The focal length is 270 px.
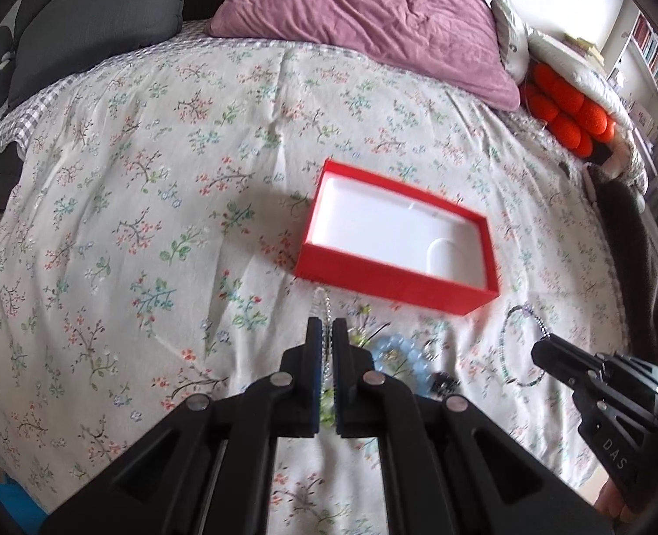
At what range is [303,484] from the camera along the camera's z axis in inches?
6.02

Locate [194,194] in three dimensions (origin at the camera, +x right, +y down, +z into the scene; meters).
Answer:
(-0.135, -0.073, 0.240)

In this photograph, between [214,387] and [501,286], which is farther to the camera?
[501,286]

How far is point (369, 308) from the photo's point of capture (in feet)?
0.76

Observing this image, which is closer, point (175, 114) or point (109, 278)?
point (109, 278)

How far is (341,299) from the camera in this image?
0.755 ft

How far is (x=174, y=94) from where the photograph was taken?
0.28m

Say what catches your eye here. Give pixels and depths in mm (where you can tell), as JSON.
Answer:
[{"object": "clear bead bracelet", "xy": [320, 305]}, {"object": "open red box", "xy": [395, 250], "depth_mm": 226}, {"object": "dark blanket", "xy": [638, 255]}]

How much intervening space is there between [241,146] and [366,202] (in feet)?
0.53

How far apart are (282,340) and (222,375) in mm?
55

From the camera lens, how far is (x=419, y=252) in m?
0.23

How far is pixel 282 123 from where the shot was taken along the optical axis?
11.73 inches

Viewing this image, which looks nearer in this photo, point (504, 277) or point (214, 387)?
point (214, 387)

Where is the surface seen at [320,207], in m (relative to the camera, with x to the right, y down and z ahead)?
(-0.007, -0.050, 0.220)

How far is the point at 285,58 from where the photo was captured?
0.34 meters

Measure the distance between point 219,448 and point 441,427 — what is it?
6.0 centimetres

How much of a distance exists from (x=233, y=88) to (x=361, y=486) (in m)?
0.47

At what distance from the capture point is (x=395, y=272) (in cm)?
19.8
